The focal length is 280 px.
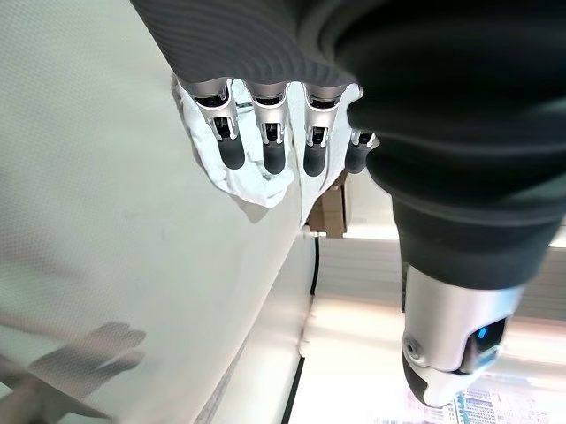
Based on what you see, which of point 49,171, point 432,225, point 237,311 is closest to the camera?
point 432,225

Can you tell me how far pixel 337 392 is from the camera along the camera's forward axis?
2.166 meters

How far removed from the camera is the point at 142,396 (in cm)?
34.4

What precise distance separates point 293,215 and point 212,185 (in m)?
0.304

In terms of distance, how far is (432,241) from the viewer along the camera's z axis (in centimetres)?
6.3

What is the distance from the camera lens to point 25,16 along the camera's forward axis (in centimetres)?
18.6

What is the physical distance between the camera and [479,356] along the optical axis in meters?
0.072

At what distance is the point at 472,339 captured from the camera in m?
0.068

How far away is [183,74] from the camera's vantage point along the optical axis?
9.6 cm

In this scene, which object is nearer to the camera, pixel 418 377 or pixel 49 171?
pixel 418 377

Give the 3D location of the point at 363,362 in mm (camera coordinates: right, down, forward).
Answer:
(575, 1076, 2236)

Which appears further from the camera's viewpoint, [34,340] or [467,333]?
[34,340]

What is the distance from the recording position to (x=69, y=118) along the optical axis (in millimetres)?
222

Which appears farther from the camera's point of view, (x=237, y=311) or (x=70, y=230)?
(x=237, y=311)

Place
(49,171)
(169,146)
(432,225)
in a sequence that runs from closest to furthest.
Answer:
(432,225) → (49,171) → (169,146)

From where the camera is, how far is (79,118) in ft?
0.746

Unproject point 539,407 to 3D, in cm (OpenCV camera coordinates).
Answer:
(169.0, 122.7, 188.7)

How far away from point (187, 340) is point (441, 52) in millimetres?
405

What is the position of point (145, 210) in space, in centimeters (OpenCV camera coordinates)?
(-15.3, -2.0, 28.8)

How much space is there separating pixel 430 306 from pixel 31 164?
11.29 inches

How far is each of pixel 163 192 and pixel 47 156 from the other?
0.100 meters

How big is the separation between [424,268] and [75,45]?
11.55 inches

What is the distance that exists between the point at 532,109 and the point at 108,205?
0.301m
